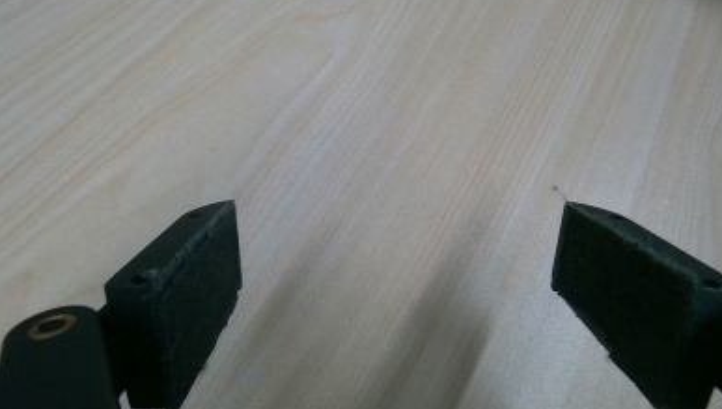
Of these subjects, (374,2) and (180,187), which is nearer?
(180,187)

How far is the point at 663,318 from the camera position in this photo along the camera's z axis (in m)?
0.068

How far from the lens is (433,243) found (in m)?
0.132

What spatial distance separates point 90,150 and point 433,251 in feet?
0.395

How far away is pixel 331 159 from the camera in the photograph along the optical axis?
14.1 centimetres

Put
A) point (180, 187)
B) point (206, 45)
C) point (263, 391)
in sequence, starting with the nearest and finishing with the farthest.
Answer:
point (263, 391) → point (180, 187) → point (206, 45)

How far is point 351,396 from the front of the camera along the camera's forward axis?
0.112 meters

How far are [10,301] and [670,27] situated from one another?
10.66 inches

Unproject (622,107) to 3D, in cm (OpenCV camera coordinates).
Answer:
(10.4, -3.9, 15.9)

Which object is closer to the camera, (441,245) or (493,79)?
(441,245)

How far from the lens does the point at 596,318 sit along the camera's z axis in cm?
8.3

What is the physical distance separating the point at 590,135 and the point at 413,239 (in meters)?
0.082

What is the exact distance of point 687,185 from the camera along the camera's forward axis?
0.146m

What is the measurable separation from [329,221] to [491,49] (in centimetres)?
10.1

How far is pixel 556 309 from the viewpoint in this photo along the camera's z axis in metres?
0.126

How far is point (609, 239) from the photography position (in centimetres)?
7.9

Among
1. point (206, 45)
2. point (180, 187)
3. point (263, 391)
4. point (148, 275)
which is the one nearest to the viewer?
point (148, 275)

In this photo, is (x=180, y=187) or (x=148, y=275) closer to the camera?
(x=148, y=275)

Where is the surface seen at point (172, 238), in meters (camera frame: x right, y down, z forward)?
(-0.036, 0.006, 0.077)

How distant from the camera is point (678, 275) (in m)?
0.065

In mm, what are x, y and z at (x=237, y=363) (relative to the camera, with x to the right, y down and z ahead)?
(-35, 45, 114)

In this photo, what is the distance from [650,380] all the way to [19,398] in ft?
0.309

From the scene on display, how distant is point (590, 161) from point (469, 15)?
0.263ft
